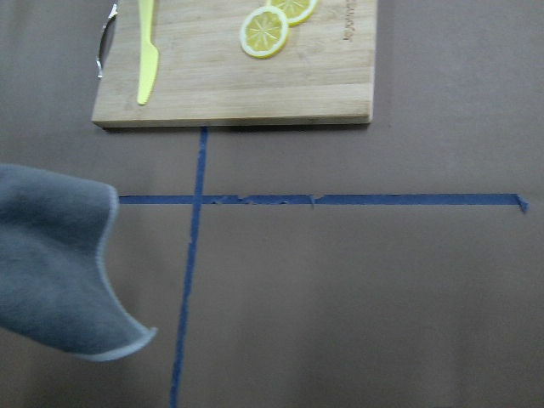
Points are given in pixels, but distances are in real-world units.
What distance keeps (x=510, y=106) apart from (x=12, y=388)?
0.586 metres

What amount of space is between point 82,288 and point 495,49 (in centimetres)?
42.0

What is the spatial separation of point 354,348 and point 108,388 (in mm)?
250

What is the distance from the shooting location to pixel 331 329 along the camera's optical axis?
354 mm

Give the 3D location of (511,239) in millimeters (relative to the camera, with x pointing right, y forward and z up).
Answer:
(202, 333, -31)

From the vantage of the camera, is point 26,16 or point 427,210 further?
point 26,16

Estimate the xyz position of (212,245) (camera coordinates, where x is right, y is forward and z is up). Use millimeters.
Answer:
(-63, 406, -44)

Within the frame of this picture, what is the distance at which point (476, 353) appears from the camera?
1.045 feet

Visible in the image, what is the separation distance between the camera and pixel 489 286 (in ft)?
1.077

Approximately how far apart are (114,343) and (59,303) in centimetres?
4.7

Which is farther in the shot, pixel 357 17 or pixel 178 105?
pixel 178 105

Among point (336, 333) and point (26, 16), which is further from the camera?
point (26, 16)

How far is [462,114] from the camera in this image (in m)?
0.371

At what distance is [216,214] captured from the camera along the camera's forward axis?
1.358 feet

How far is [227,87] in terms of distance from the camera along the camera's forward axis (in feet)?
1.424

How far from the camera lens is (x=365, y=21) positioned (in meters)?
0.409

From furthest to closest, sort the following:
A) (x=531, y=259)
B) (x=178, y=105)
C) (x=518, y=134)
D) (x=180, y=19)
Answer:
(x=180, y=19)
(x=178, y=105)
(x=518, y=134)
(x=531, y=259)

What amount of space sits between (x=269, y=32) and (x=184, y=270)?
0.894ft

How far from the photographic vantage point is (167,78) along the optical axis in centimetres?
46.0

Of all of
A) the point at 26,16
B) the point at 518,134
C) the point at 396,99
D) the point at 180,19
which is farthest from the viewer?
the point at 26,16

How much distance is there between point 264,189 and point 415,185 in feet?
0.482

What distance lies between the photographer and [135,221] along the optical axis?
1.440 ft

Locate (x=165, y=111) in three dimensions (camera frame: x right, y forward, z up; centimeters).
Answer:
(-12.3, 44.9, 10.4)
